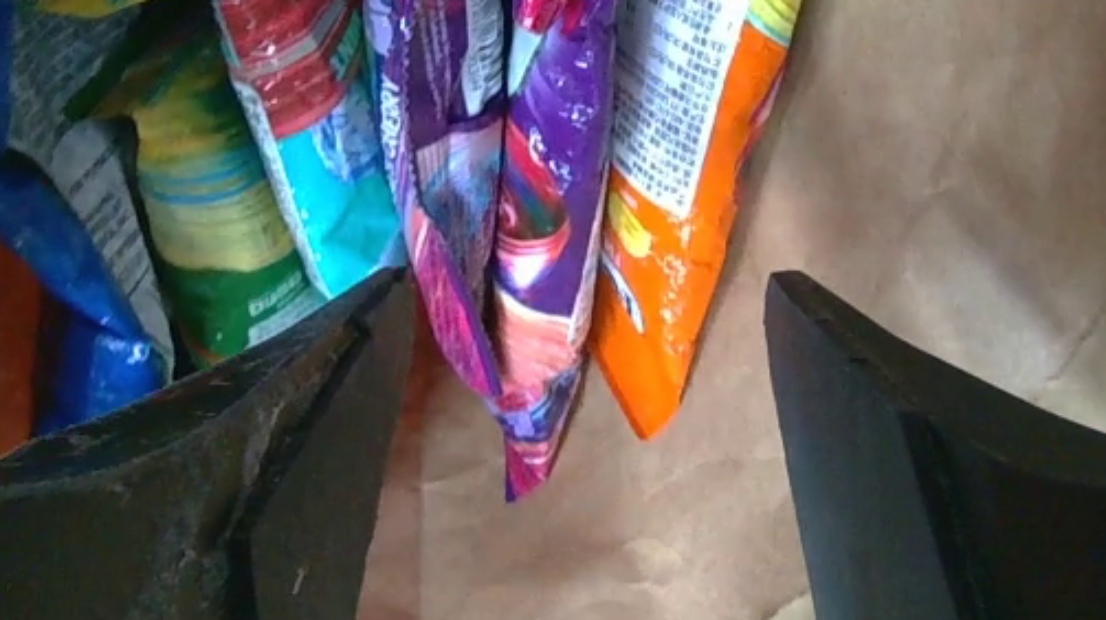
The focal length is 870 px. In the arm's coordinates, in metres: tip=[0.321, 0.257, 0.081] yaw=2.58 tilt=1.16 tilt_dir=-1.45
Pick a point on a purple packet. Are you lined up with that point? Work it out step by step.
Purple packet: at (548, 245)
Going straight down, the gripper lands at: (823, 268)
Gap right in the image ≈ -0.043 m
Gap up in the image ≈ 0.003 m
Image right, in the arm's axes = (cos(yaw), sin(yaw)) = (cos(2.58), sin(2.58)) = (-0.846, 0.533)
Image up, in the arm's axes = (-sin(yaw), cos(yaw)) = (-0.533, -0.846)
Move = gap right × image right + gap up × image up = -0.043 × (-0.846, 0.533) + 0.003 × (-0.533, -0.846) = (0.035, -0.025) m
Goal = tip + move = (0.321, 0.257) + (0.035, -0.025) = (0.356, 0.232) m
Distance to move = √(0.035² + (-0.025)²) = 0.043 m
Lined up (within 0.02 m)? 0.043 ≥ 0.02, so no
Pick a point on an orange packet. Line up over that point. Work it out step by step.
Orange packet: at (709, 115)
Going straight down, the gripper lands at: (823, 268)
Gap right in the image ≈ -0.011 m
Gap up in the image ≈ 0.032 m
Image right, in the arm's axes = (cos(yaw), sin(yaw)) = (cos(2.58), sin(2.58)) = (-0.846, 0.533)
Image up, in the arm's axes = (-sin(yaw), cos(yaw)) = (-0.533, -0.846)
Move = gap right × image right + gap up × image up = -0.011 × (-0.846, 0.533) + 0.032 × (-0.533, -0.846) = (-0.008, -0.033) m
Goal = tip + move = (0.321, 0.257) + (-0.008, -0.033) = (0.313, 0.224) m
Distance to move = √((-0.008)² + (-0.033)²) = 0.034 m
Already lined up (within 0.02 m)? 0.034 ≥ 0.02, so no
